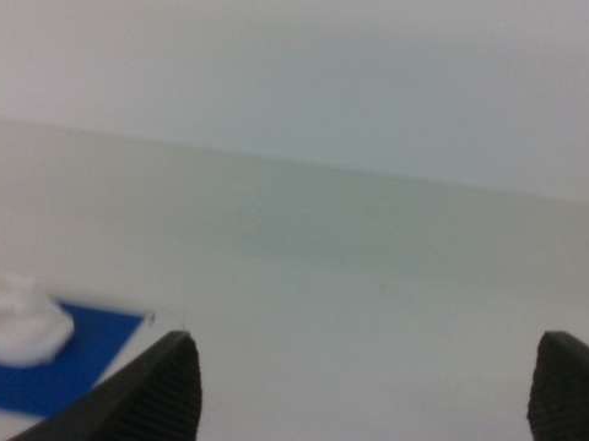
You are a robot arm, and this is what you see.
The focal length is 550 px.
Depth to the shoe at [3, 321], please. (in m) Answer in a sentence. It's about 0.360 metres away.
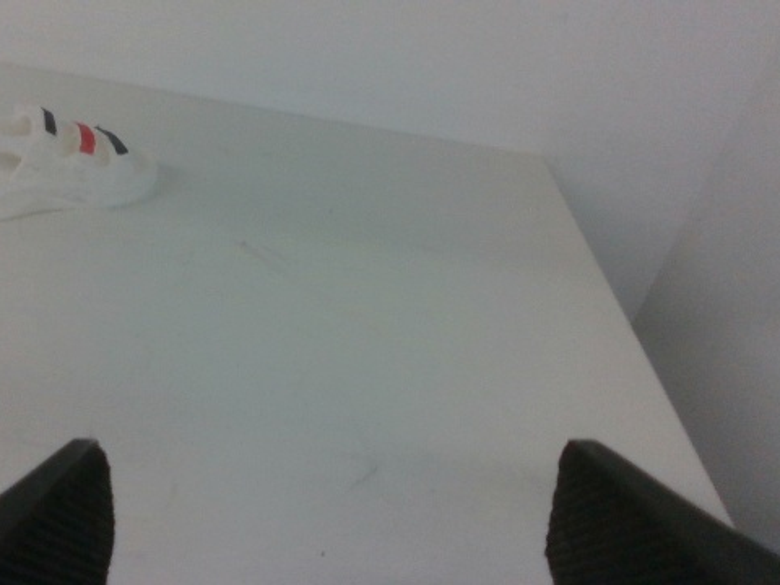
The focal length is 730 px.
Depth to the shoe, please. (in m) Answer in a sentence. It's about 0.409 metres away.
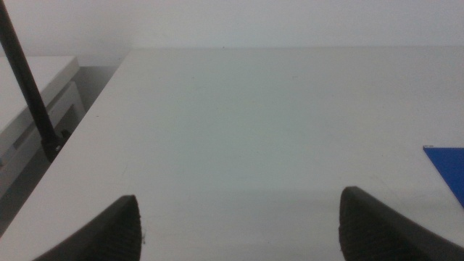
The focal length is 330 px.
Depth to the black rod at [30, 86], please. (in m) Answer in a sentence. It's about 0.401 metres away.
